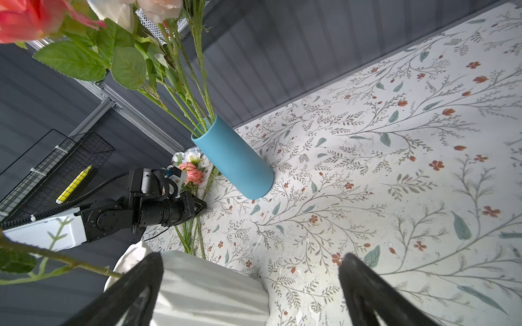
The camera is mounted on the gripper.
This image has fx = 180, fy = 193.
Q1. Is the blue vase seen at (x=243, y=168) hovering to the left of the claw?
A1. Yes.

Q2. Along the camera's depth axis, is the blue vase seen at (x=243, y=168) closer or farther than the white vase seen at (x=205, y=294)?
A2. farther

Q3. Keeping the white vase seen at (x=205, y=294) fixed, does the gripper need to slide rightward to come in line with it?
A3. No.

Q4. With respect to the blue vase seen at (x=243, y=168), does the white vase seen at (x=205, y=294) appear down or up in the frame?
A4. down

